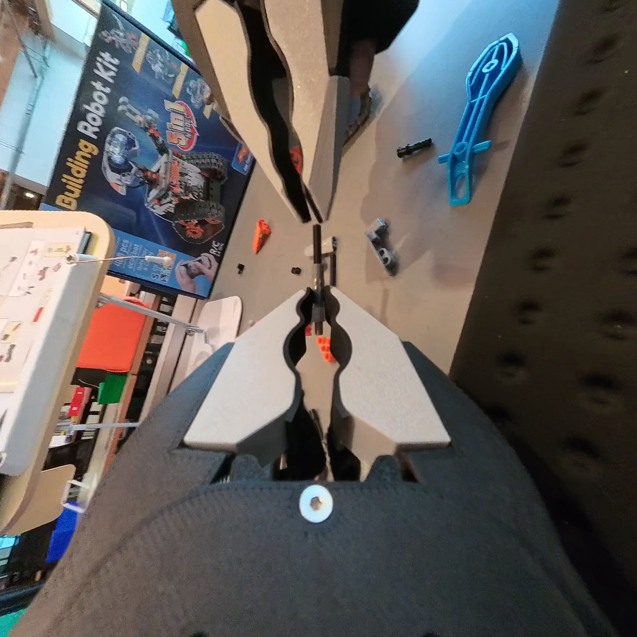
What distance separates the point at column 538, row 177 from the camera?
0.114 m

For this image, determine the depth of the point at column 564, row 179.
0.106 m

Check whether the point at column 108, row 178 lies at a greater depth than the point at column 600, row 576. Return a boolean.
True

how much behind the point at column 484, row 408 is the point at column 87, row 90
0.222 m

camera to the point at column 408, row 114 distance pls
0.209 m

